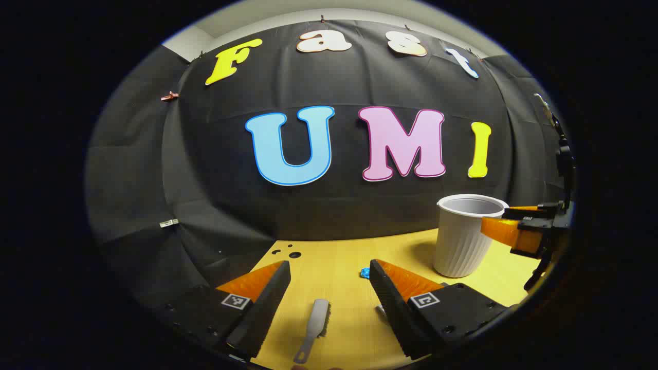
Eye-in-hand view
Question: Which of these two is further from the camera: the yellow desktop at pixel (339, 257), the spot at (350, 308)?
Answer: the yellow desktop at pixel (339, 257)

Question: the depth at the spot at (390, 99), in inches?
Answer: 20.5 inches

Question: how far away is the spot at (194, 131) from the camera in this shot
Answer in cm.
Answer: 54.1 centimeters

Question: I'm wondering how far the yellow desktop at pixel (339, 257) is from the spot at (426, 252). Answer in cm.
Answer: 36.8 centimeters

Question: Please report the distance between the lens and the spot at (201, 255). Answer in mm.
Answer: 545 millimeters

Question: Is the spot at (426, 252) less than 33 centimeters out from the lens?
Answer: no

